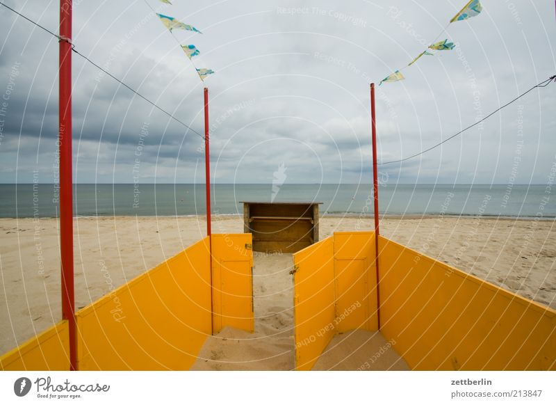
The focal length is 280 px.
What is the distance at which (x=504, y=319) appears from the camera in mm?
2066

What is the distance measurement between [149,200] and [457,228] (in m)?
37.0

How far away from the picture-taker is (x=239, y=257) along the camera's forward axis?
15.8ft

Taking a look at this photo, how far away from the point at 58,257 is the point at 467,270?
1224 cm

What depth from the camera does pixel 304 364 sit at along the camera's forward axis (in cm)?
350

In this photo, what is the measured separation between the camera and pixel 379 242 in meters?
4.63

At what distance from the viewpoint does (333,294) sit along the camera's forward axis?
4434mm

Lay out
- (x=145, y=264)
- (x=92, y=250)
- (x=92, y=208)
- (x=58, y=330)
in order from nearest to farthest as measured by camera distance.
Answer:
(x=58, y=330) → (x=145, y=264) → (x=92, y=250) → (x=92, y=208)

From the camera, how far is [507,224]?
15.7 meters

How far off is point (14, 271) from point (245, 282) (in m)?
6.92

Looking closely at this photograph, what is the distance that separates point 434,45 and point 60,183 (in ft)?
15.0

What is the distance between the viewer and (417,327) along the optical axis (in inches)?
133

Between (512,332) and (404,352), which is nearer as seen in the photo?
(512,332)

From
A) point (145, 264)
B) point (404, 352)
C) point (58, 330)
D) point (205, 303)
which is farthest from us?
point (145, 264)

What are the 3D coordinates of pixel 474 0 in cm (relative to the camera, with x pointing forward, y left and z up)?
(311, -219, 226)

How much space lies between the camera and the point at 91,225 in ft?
51.6

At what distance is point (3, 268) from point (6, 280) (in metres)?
1.26

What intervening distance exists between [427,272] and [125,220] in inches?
753

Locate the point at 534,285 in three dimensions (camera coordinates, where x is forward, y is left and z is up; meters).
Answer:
(6.26, -5.78, -1.87)

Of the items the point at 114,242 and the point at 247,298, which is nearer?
the point at 247,298

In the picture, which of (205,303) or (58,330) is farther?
(205,303)

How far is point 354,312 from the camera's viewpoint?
464 cm

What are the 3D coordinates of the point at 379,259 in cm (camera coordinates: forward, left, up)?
(461, -167, -95)
